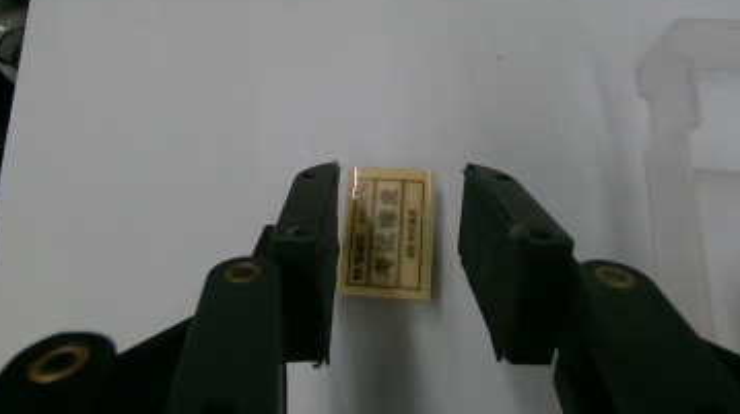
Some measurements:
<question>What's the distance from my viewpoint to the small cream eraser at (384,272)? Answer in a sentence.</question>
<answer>From where the picture was taken, the small cream eraser at (384,272) is about 4.3 inches away.</answer>
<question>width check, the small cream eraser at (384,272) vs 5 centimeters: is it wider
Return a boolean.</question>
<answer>false</answer>
